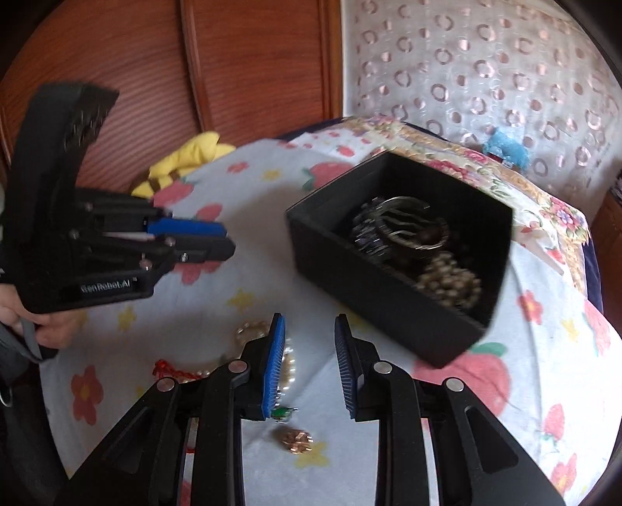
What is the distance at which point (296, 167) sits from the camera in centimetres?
29.4

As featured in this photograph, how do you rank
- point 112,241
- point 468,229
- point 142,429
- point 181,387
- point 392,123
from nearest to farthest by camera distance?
point 142,429, point 181,387, point 112,241, point 468,229, point 392,123

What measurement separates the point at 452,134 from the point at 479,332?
2.02 metres

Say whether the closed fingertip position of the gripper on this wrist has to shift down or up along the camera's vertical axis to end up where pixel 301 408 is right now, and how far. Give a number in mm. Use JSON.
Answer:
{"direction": "down", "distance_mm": 46}

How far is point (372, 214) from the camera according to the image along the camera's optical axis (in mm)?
192

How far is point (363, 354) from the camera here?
3.45 inches

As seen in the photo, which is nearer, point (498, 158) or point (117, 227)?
point (117, 227)

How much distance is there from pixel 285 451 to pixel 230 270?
14.0cm

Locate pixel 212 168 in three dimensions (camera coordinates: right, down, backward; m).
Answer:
(-0.146, -0.141, -0.320)

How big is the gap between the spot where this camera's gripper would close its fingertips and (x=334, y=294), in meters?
0.04

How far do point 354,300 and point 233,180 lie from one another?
0.752 ft

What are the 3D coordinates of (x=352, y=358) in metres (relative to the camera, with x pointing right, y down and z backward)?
(0.016, 0.036, -0.083)

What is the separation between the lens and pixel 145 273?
3.78 inches

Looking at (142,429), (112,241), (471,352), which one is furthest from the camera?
(471,352)

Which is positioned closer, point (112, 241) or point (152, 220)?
point (112, 241)

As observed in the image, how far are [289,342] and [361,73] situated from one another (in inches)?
89.66

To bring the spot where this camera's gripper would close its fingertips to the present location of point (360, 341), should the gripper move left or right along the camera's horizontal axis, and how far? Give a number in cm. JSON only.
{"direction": "right", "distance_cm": 2.0}

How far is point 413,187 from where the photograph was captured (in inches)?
7.49

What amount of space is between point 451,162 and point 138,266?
1169mm

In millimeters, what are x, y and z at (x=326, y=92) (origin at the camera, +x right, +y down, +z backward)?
(87, -893, -1033)

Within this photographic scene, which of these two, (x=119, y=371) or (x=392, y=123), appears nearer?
(x=119, y=371)

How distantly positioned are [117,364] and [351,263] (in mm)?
191

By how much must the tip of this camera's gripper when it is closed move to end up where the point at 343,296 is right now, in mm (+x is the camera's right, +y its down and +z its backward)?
(20, -15, -21)

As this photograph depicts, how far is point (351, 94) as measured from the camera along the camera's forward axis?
1788 millimetres

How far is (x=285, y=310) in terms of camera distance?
0.16 m

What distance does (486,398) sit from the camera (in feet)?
0.34

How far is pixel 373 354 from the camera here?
8.8cm
